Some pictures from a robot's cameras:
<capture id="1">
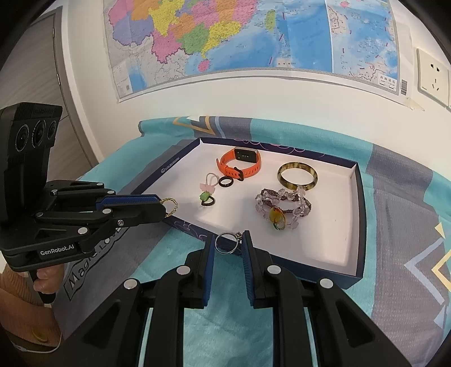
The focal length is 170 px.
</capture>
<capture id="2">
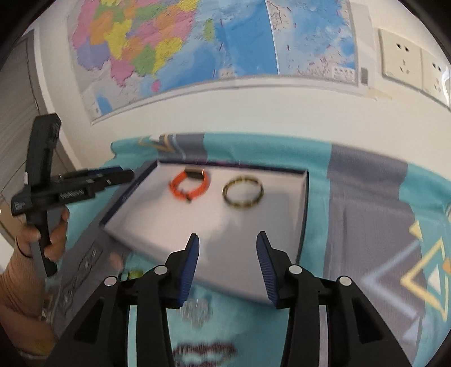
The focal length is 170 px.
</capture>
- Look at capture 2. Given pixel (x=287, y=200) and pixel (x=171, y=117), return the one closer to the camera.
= pixel (x=287, y=200)
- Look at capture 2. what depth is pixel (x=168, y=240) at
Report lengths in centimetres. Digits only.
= 22.4
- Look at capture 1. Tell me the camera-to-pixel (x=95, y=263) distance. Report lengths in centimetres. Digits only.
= 17.5
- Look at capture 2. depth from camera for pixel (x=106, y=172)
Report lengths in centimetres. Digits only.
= 21.4
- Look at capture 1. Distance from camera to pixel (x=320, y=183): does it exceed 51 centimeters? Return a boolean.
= false
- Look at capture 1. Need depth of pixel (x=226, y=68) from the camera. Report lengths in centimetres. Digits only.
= 29.8
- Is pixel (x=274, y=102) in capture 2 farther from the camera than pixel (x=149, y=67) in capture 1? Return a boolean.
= false
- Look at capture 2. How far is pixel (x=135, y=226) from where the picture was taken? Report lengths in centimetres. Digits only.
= 25.3
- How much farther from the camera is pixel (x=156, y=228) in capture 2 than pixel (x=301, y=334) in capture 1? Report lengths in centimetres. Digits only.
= 20.2
